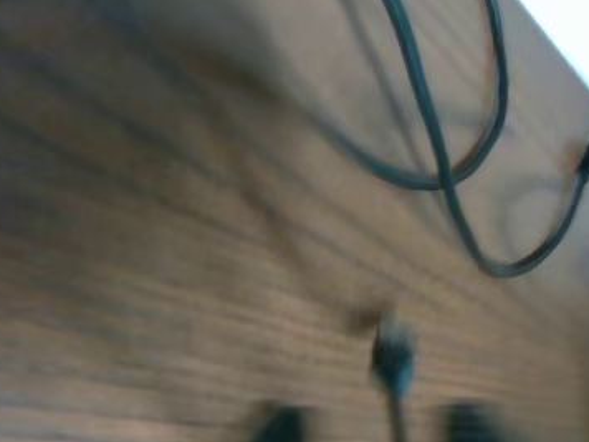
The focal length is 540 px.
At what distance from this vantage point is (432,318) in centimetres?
22.3

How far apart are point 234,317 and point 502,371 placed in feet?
0.53

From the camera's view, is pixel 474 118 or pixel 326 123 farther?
pixel 474 118

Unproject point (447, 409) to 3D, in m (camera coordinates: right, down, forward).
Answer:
(0.069, 0.085, 0.231)

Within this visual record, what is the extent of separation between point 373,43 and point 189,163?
8.7cm

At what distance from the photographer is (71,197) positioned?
138mm

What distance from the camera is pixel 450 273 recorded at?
0.23 meters

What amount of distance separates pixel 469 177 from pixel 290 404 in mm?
128

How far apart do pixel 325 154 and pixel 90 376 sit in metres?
0.10

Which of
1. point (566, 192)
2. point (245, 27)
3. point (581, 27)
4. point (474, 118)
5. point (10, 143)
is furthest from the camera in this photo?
point (566, 192)

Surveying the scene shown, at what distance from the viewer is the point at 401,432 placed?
21.2 centimetres

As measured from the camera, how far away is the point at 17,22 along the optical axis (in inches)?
5.15

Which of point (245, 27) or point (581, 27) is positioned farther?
point (581, 27)

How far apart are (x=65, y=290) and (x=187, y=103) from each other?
58 mm

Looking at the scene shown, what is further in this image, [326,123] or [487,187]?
[487,187]

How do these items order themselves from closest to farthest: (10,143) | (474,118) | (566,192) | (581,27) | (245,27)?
(10,143) < (245,27) < (474,118) < (581,27) < (566,192)

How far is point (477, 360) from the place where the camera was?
0.24m

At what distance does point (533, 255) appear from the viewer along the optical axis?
0.27 meters

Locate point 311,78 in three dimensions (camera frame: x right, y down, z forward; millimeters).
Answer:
(6, -47, 181)

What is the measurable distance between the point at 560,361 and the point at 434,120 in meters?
0.18

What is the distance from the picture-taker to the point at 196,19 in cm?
15.6

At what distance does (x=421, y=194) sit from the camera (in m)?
0.22

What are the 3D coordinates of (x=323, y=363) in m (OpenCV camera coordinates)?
(0.011, 0.050, 0.187)
